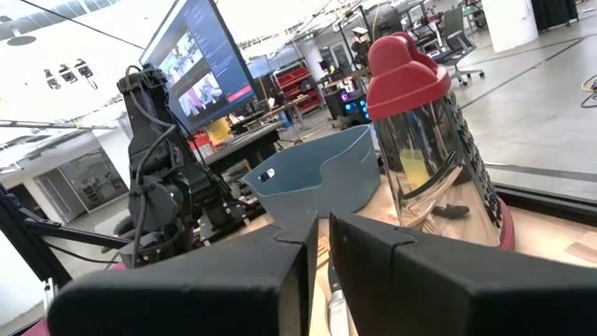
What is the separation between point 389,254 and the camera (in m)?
0.064

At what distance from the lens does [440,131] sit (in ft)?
0.933

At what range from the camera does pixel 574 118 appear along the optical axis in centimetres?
238.6

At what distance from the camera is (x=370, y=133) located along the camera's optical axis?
639mm

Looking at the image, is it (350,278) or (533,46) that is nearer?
(350,278)

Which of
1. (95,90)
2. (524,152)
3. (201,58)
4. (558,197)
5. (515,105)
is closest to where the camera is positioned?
(558,197)

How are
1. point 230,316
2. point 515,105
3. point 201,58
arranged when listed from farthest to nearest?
point 515,105, point 201,58, point 230,316

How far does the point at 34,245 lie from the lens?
0.623 meters

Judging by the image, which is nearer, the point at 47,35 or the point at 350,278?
the point at 350,278

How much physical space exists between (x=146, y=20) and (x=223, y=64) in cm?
438.5

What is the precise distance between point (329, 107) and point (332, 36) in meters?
1.290

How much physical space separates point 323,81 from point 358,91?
0.689m

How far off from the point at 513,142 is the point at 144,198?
2.832 meters

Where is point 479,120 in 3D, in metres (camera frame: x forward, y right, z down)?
(3.145, 1.906, -0.501)

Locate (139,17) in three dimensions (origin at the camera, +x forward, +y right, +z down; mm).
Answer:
(4361, -2326, -2210)

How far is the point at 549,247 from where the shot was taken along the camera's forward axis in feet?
0.970

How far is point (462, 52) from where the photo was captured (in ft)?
14.930

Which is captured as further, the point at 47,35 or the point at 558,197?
the point at 47,35

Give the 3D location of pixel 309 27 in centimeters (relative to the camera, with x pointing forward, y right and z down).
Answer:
(535.1, 18.9, -251.2)

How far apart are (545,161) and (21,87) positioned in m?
5.960

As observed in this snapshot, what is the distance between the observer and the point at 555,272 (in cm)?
4.5

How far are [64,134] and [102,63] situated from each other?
4.253 feet

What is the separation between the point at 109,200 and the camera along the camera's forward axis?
16.718ft
